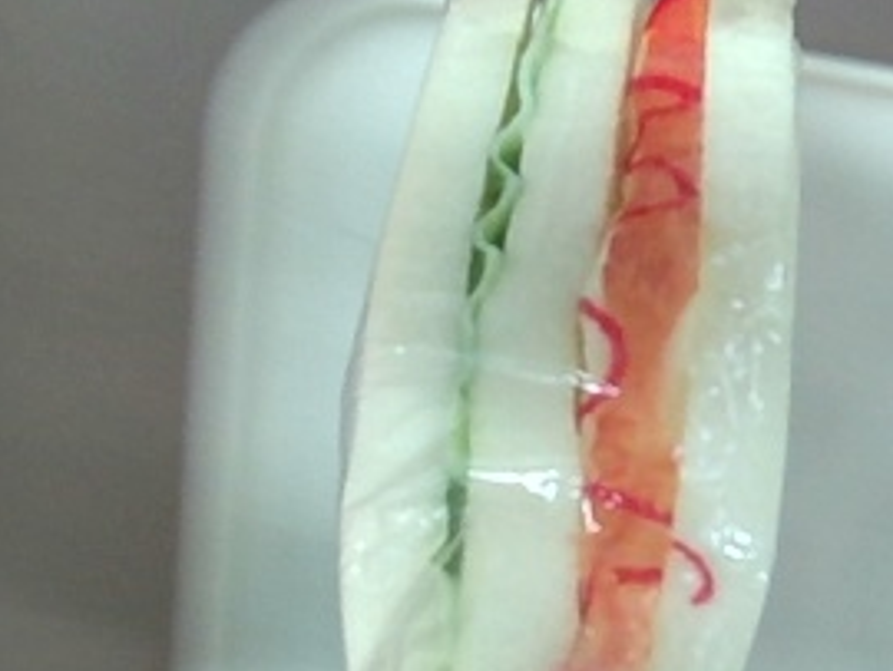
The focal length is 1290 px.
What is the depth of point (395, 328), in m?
0.152
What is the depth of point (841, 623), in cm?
28.2
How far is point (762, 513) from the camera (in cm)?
14.6
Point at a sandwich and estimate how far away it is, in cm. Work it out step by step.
Location: (567, 527)
Endpoints: (341, 533), (773, 564)
Size in the image = sqrt((773 - 341)^2 + (564 - 533)^2) = 433 px
True size: about 4.9 cm
Distance from the camera = focal length * true size / size in the image = 1290 * 4.9 / 433 = 14.6 cm
